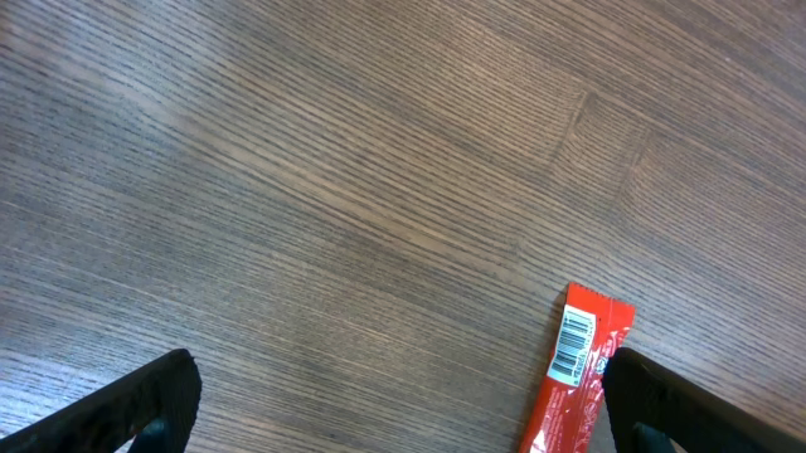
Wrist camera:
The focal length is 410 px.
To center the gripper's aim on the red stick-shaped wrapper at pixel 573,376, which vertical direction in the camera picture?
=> Down
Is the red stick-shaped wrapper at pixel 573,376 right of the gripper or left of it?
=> Right
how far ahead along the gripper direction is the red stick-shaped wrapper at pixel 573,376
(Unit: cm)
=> 6.1 centimeters
